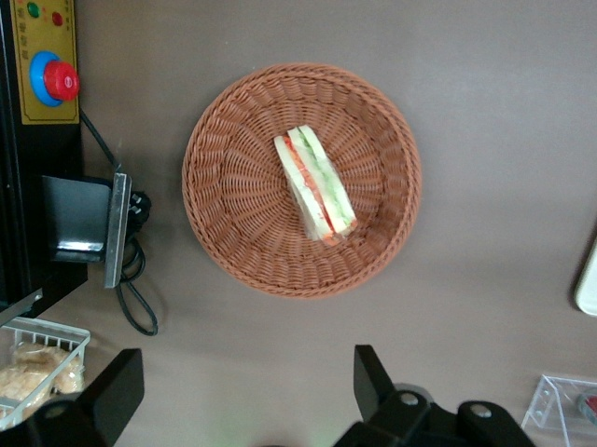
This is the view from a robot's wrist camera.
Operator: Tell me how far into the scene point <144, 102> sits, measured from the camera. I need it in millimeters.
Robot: Approximately 474 millimeters.
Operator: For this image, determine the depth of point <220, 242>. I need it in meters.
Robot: Approximately 0.484 meters.
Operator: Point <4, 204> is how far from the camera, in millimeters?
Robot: Approximately 383 millimeters.
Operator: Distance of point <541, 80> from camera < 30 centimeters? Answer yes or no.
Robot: No.
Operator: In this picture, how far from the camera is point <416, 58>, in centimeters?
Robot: Approximately 44.6 centimeters.
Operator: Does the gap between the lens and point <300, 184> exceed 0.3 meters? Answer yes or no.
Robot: Yes.
